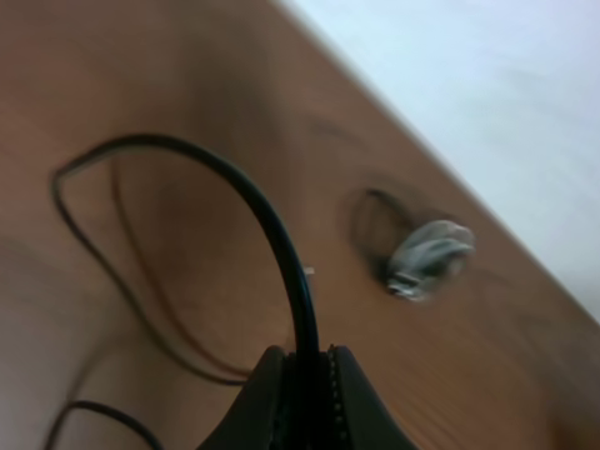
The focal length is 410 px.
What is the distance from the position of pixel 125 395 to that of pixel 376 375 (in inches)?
9.55

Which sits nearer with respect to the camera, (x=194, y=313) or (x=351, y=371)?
(x=351, y=371)

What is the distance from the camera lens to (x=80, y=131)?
0.32 meters

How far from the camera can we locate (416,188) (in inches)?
19.62

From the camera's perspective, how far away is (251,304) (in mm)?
365

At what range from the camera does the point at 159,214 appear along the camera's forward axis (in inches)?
13.28

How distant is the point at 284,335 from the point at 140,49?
11.14 inches

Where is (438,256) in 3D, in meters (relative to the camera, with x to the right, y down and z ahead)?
(0.136, 0.031, 0.397)

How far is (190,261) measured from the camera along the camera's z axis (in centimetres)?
34.4

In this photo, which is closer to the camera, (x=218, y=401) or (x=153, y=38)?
(x=218, y=401)

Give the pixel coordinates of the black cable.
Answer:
[269,231]

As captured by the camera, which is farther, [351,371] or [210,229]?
[210,229]

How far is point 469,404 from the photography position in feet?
1.58

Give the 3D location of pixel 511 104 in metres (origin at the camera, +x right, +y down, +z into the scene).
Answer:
(0.220, -0.125, 0.414)

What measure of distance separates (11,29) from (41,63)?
0.03 m

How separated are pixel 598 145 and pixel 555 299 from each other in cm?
30.0

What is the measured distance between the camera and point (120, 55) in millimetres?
343

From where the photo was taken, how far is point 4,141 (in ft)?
0.96
